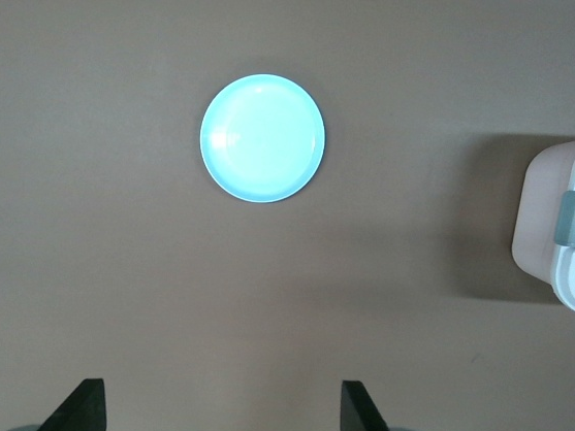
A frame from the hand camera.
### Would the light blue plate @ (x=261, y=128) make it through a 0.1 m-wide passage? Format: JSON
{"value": false}

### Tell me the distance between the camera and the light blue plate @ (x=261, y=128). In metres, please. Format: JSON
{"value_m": 0.603}

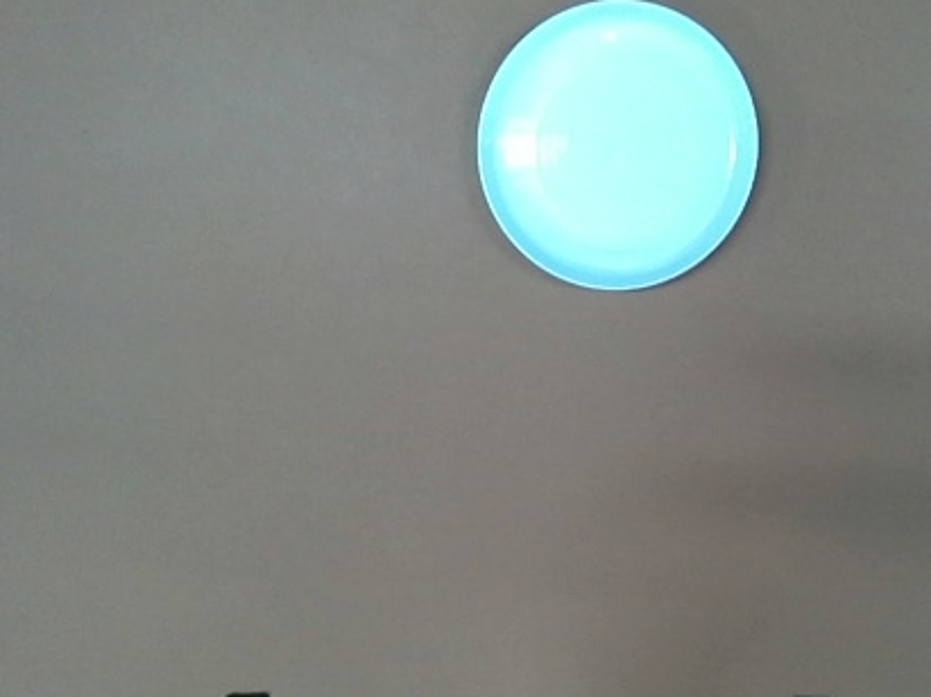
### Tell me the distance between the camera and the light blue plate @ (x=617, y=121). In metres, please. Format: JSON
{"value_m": 0.586}

